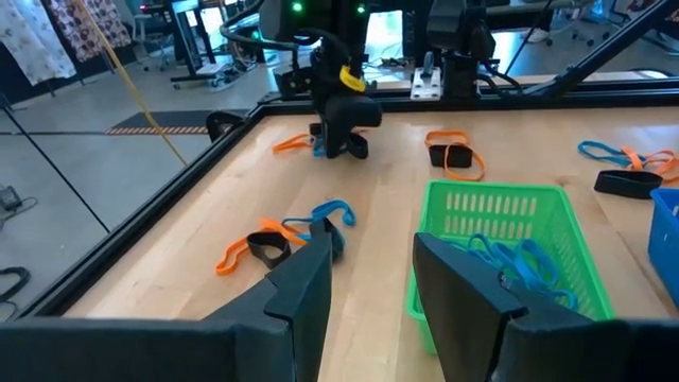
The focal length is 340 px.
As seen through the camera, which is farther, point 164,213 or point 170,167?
point 170,167

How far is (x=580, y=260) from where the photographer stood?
0.226m

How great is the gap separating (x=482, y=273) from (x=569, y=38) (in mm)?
4452

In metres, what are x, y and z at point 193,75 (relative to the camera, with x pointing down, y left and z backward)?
(-1.373, 1.720, -3.963)

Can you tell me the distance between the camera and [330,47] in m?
0.406

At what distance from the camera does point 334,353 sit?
24.9cm

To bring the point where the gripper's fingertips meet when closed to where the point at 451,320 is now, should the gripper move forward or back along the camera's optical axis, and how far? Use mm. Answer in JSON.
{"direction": "back", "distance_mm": 30}

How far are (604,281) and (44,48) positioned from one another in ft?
18.994

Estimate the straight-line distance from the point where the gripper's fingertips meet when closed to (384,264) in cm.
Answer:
21.3

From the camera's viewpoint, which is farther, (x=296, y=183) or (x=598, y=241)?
(x=296, y=183)

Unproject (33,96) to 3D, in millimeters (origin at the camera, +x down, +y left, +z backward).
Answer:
(-1220, 3828, -4223)

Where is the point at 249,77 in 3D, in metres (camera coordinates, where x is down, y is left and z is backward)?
(-1.364, 1.082, -4.021)

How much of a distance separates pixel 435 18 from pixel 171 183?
1.472ft

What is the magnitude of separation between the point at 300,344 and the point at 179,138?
3030mm

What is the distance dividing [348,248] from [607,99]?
49.0 cm

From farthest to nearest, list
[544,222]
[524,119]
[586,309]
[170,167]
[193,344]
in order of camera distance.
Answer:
[170,167]
[524,119]
[544,222]
[586,309]
[193,344]

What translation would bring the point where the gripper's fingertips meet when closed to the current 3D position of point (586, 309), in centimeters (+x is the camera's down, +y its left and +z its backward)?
(5.2, -14.1, -10.2)

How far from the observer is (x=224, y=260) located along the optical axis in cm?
33.6

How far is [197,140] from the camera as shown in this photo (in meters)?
2.671

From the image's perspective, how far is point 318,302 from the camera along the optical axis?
0.081 metres

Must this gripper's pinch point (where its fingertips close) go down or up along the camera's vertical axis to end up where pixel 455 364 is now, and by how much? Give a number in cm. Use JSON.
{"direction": "down", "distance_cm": 2.0}

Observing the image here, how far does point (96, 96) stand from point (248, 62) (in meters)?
1.953

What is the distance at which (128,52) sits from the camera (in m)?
4.950

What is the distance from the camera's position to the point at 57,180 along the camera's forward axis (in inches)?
95.08

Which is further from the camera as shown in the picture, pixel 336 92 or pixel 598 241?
pixel 336 92

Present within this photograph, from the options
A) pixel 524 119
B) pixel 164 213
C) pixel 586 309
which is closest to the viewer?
pixel 586 309

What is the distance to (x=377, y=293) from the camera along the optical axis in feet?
0.949
